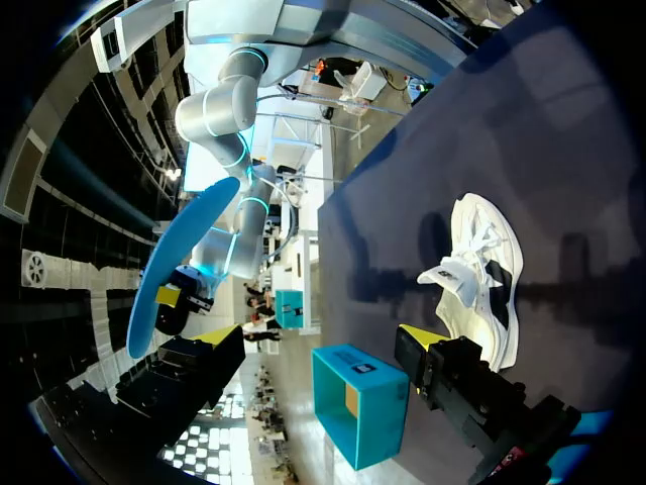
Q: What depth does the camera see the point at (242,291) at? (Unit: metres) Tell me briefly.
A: The depth is 6.88 meters.
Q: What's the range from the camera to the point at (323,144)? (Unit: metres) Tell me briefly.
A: 3.01 meters from the camera.
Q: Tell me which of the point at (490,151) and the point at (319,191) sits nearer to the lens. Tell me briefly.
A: Pretty sure it's the point at (490,151).
